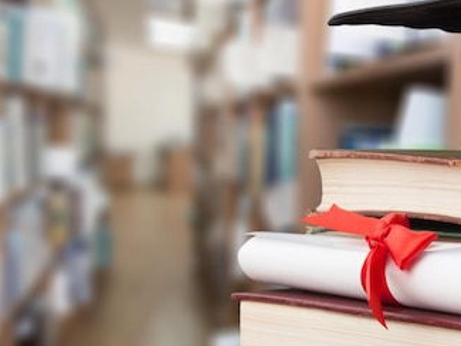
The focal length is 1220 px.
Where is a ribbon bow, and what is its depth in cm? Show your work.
Pixel: (380, 248)
Endpoints: (336, 206), (396, 302)
Size in the image = √((396 - 336)² + (302 - 206)²) = 113 px
Physical size ≈ 6.4 cm
Distance = focal length · physical size / size in the image = 1220 · 6.4 / 113 = 69.1 cm
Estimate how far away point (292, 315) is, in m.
0.726
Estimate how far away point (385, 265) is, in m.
0.691
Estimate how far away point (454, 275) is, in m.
0.661
